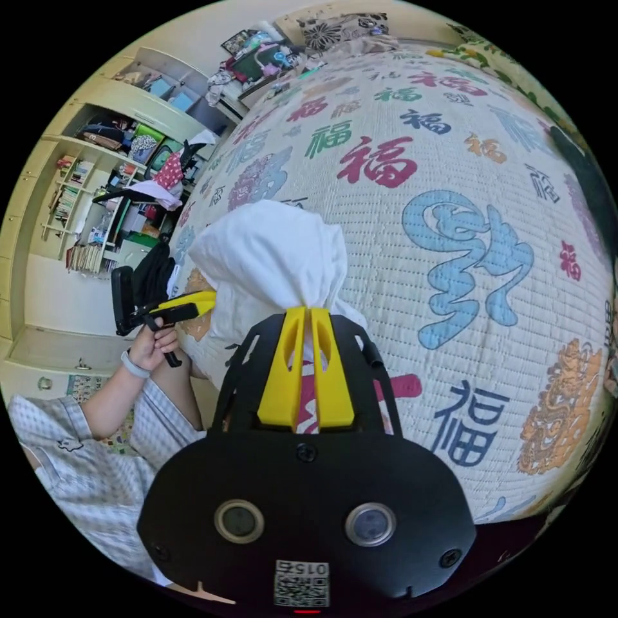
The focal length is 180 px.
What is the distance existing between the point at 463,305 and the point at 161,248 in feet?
2.312

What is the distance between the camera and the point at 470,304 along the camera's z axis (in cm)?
13.2

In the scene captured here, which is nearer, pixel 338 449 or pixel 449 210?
pixel 338 449

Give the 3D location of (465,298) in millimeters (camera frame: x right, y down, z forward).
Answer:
(147, -14, 135)

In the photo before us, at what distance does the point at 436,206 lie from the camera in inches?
6.01

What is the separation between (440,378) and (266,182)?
0.421m

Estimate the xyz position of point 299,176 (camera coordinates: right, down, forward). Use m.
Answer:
(-0.019, -0.235, 0.260)

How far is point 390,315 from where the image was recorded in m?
0.171

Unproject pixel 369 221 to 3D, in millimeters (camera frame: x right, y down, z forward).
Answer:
(68, -109, 192)

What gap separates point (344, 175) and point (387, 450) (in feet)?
0.971

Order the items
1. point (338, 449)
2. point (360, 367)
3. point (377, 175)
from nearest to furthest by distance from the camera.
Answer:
point (338, 449) < point (360, 367) < point (377, 175)

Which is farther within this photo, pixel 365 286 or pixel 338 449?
pixel 365 286

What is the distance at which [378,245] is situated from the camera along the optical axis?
0.603 ft

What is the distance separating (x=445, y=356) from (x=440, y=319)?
3.5cm

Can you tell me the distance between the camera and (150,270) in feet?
1.344

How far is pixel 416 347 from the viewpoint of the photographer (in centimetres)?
15.5

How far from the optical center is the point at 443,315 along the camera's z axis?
0.145 meters

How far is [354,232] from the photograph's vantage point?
20.0cm

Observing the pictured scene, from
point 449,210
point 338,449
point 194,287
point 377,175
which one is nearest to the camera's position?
point 338,449

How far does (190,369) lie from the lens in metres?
0.459

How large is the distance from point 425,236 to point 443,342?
0.109 meters

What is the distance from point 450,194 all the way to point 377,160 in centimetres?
11.2

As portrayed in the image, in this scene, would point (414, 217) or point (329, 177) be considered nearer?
point (414, 217)
